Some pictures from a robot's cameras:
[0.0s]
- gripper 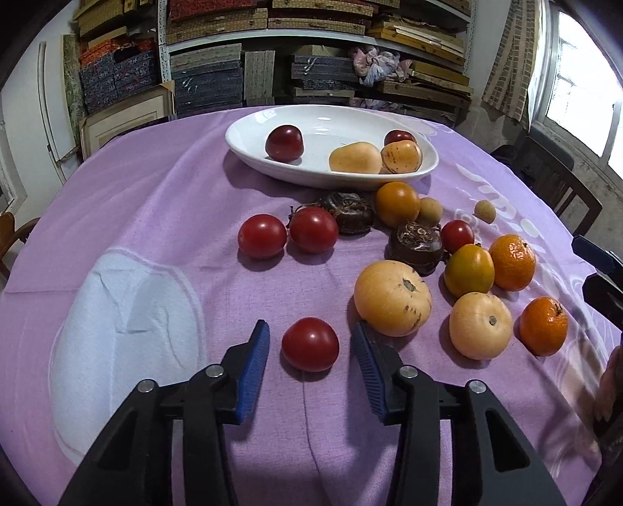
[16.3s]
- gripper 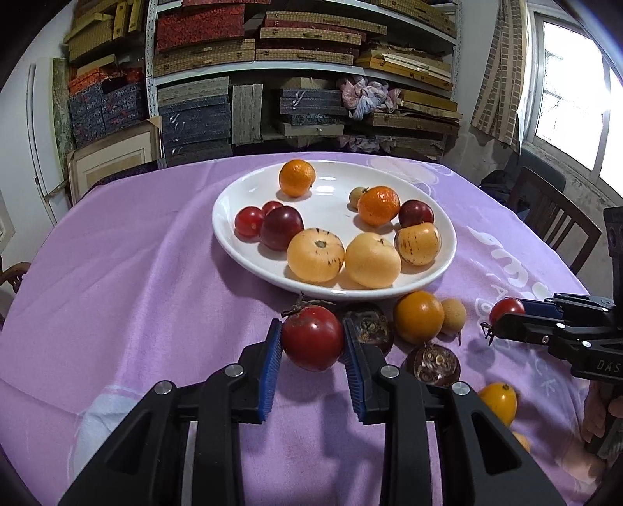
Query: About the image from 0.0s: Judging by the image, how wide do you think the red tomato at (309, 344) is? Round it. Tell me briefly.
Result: Close to 3 centimetres.
